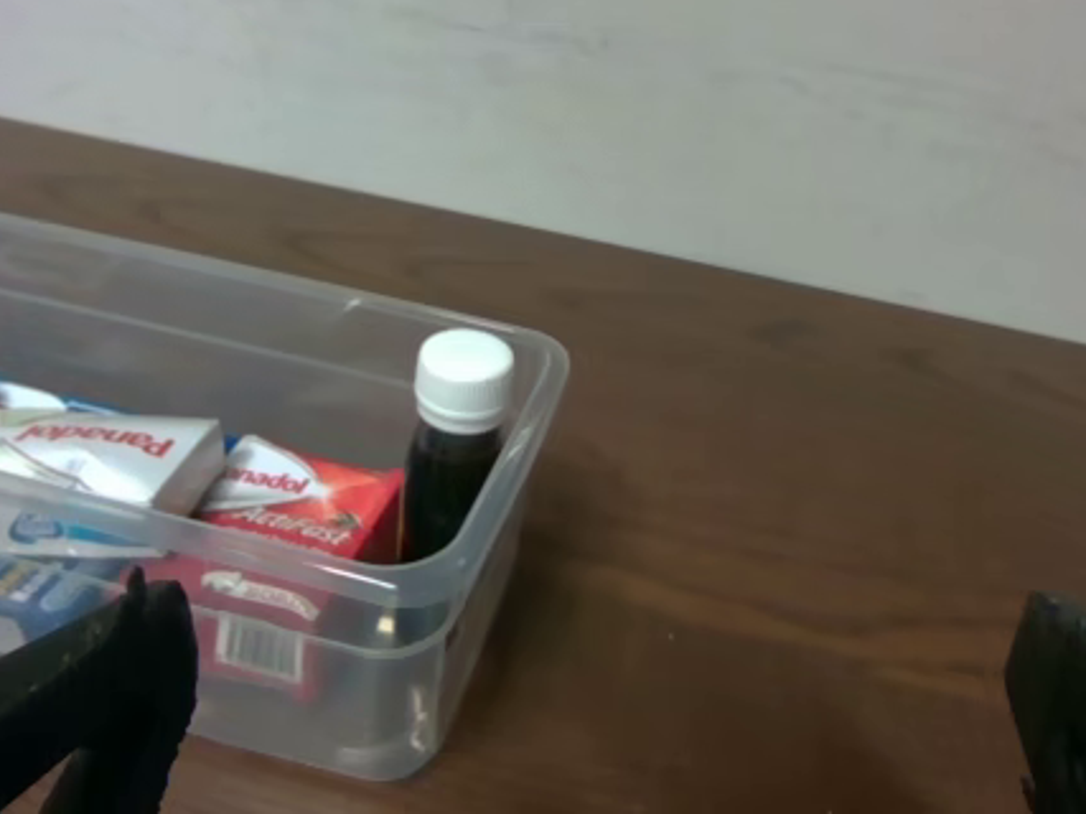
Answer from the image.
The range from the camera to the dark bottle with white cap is 248 mm.
